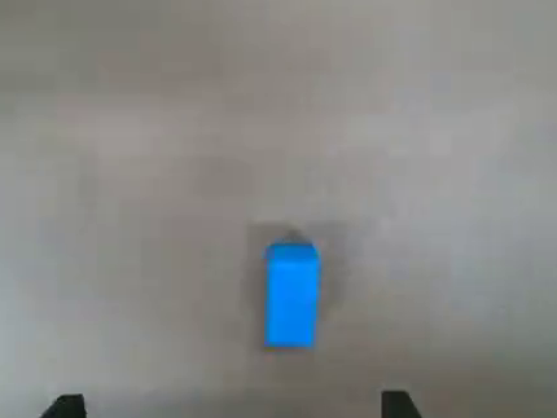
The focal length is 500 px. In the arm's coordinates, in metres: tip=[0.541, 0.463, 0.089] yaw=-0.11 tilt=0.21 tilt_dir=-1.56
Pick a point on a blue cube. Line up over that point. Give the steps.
Blue cube: at (292, 293)
Spot straight below the gripper: (243, 283)
Gap right in the image ~ 0.020 m
Gap up in the image ~ 0.006 m
Image right, in the arm's axes = (cos(yaw), sin(yaw)) = (cos(-0.11), sin(-0.11)) = (0.994, -0.110)
Image up, in the arm's axes = (-sin(yaw), cos(yaw)) = (0.110, 0.994)
Move = gap right * image right + gap up * image up = 0.020 * (0.994, -0.110) + 0.006 * (0.110, 0.994) = (0.021, 0.004) m
New position = tip + move = (0.541, 0.463) + (0.021, 0.004) = (0.562, 0.467) m
Distance to move = sqrt(0.021**2 + 0.004**2) = 0.021 m
Lined up already (within 0.02 m)? 0.021 >= 0.02, so no
